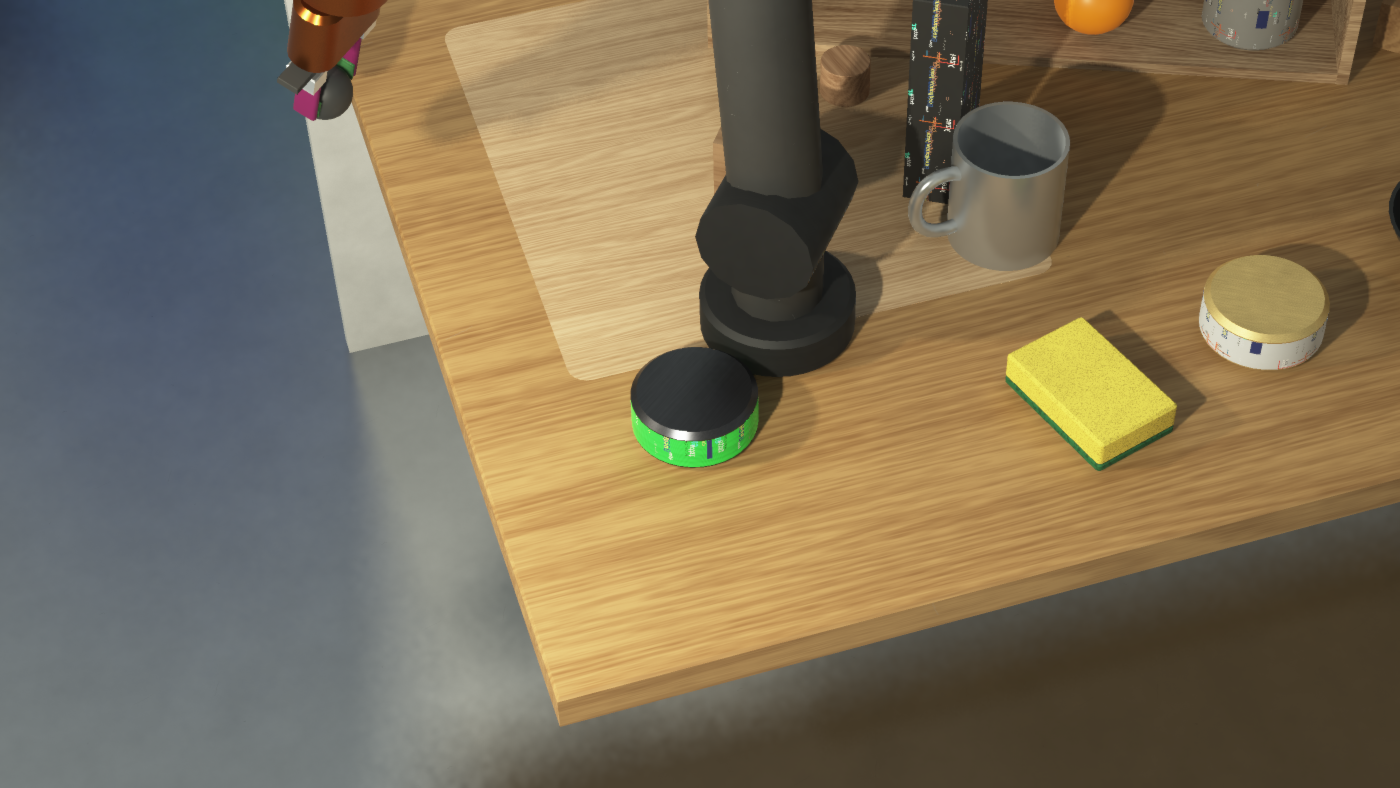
[request] Would the mug make it through a 5 cm-wide passage? Reply YES or NO.
[reply] NO.
[request] What is the length of the sponge @ [1090, 393] at its widest or tallest, whichever is longer (cm)? No need to be exact.
[reply] close to 10 cm
[request] how wide is the can @ [694, 407], more than 20 cm? Reply YES or NO.
[reply] NO.
[request] Can I get the width of the sponge @ [1090, 393] (cm)? No need to be exact.
[reply] Around 7 cm across.
